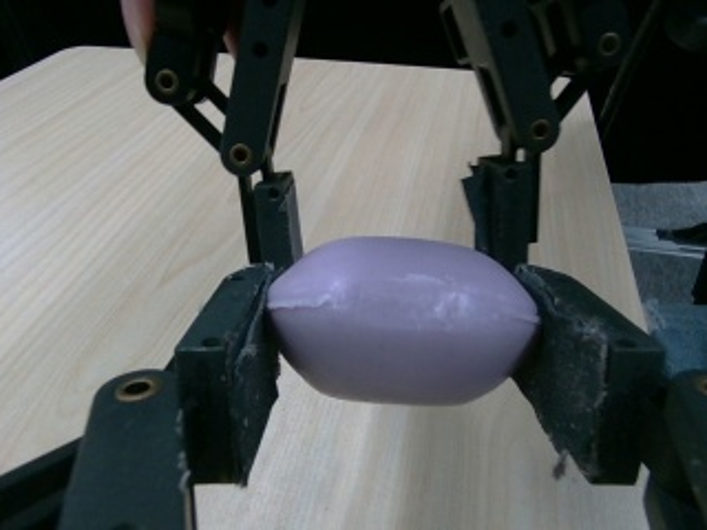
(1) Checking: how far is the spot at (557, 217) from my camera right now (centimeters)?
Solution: The depth is 31.7 centimeters.
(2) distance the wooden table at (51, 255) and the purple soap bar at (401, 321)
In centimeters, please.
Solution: Estimated: 29.7 centimeters.
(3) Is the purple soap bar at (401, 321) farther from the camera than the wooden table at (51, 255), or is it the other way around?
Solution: The wooden table is the farther one.
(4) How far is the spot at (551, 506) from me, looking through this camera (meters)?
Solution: Depth: 0.182 meters.
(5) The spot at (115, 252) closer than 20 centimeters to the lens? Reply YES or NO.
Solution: NO
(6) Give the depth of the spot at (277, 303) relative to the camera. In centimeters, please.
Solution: Close to 8.6 centimeters.
